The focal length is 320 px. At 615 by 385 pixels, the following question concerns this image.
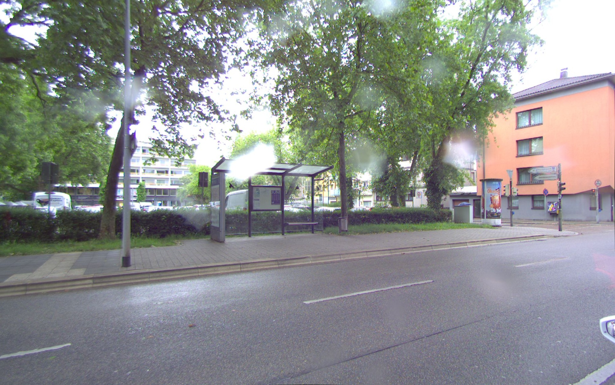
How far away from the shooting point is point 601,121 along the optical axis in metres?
26.9

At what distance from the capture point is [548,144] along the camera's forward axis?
98.7 feet

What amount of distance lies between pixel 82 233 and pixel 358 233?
10.5 meters

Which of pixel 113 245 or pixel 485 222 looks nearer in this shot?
pixel 113 245

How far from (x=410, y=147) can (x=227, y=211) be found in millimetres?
21040

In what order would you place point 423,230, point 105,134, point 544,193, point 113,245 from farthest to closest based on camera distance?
1. point 105,134
2. point 544,193
3. point 423,230
4. point 113,245

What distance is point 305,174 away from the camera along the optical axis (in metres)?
14.3

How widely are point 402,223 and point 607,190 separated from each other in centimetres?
2435

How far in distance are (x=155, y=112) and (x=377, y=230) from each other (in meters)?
11.8

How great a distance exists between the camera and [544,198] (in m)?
30.6

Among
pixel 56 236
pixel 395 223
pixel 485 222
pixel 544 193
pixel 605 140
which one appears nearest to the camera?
pixel 56 236

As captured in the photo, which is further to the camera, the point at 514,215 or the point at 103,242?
the point at 514,215

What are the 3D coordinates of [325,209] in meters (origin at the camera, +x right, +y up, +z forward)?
(0.87, -0.78, 17.08)

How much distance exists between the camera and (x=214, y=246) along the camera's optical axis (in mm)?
9616

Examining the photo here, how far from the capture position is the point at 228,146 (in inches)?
1836

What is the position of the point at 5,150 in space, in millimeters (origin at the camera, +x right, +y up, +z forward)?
(-18836, 2605, 19522)

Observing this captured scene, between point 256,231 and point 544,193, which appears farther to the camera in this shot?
point 544,193

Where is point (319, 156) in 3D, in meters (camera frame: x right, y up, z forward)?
(0.55, 2.14, 18.50)

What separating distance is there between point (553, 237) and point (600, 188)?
20.7 m

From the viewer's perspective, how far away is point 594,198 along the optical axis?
26.2m

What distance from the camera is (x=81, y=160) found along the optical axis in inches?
1978

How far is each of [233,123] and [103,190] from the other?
5647mm

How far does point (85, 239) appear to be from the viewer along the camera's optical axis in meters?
10.5
